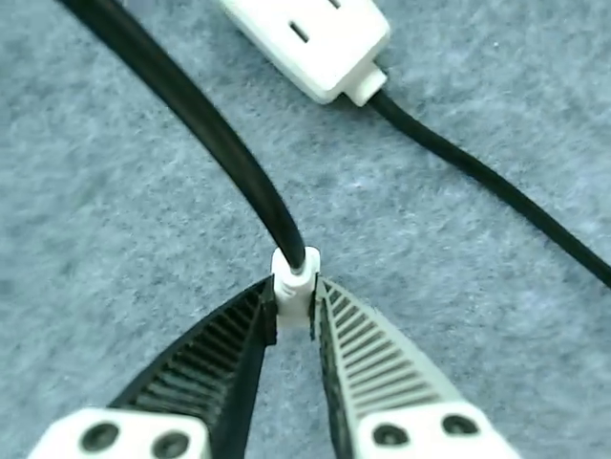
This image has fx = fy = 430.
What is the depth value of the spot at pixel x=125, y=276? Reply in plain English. About 14.4 cm from the camera.
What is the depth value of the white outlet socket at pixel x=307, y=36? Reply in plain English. About 11.2 cm from the camera.
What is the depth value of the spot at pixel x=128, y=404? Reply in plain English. About 8.2 cm from the camera.
